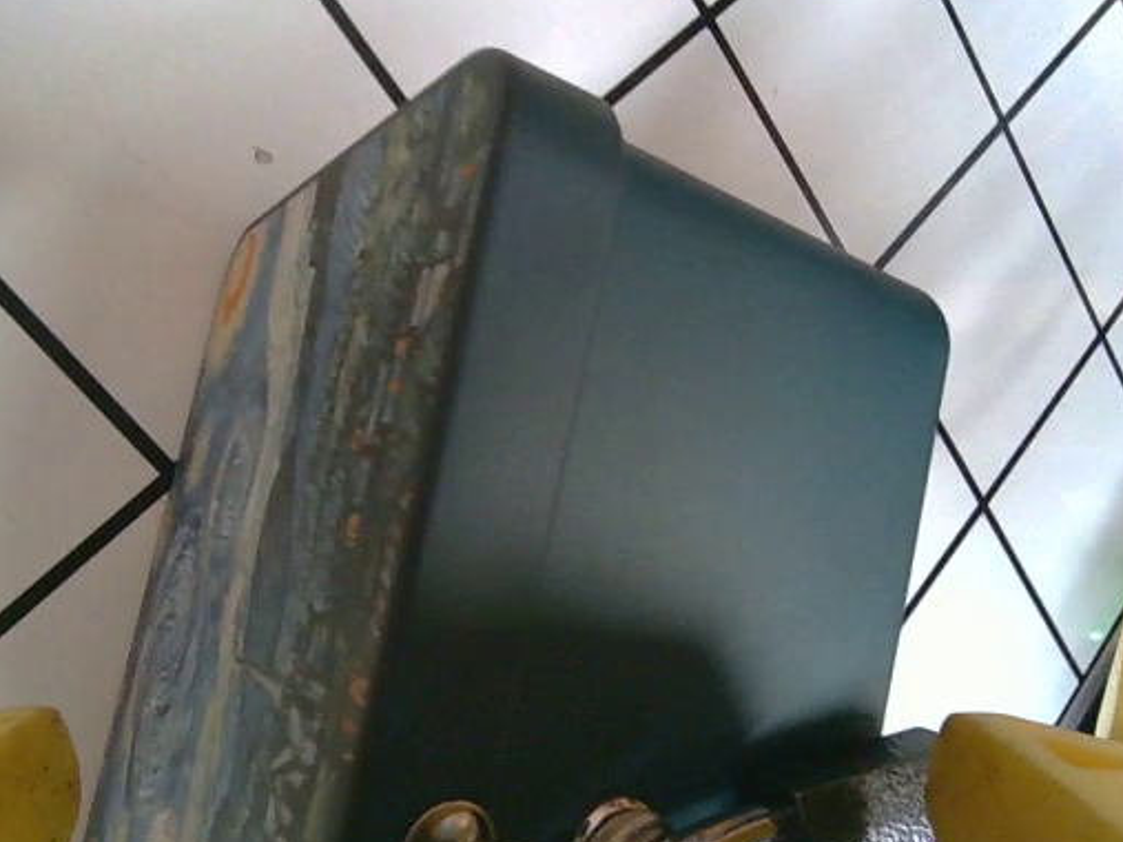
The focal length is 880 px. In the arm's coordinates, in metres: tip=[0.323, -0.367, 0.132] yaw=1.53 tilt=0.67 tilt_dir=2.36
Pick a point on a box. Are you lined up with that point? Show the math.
Box: at (672, 408)
Where the gripper would land if it went straight down: (502, 754)
Offset right in the picture ≈ 0.017 m
Offset up in the picture ≈ 0.038 m
Picture right, in the arm's axes = (cos(yaw), sin(yaw)) = (cos(1.53), sin(1.53)) = (0.041, 0.999)
Picture up, in the arm's axes = (-sin(yaw), cos(yaw)) = (-0.999, 0.041)
Move = offset right · picture right + offset up · picture up = 0.017 · (0.041, 0.999) + 0.038 · (-0.999, 0.041) = (-0.037, 0.019) m
New position = tip + move = (0.323, -0.367) + (-0.037, 0.019) = (0.286, -0.348) m
Length of the move = √((-0.037)² + 0.019²) = 0.042 m
Lined up (within 0.02 m)? 0.042 ≥ 0.02, so no
